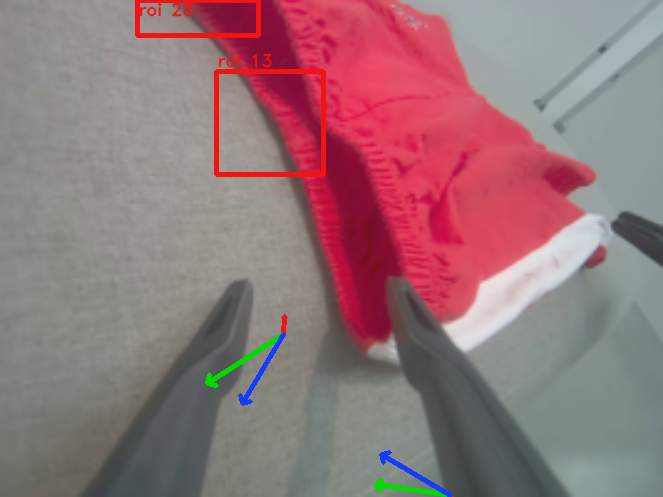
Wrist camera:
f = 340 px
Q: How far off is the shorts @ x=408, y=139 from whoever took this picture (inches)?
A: 6.2
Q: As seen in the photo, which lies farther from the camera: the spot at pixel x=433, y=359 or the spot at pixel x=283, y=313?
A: spot at pixel x=283, y=313
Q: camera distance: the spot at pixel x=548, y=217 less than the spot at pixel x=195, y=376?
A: no
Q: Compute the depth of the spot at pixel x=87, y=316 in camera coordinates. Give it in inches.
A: 3.4
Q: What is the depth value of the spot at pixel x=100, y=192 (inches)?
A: 3.9
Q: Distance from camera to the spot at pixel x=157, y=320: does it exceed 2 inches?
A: yes
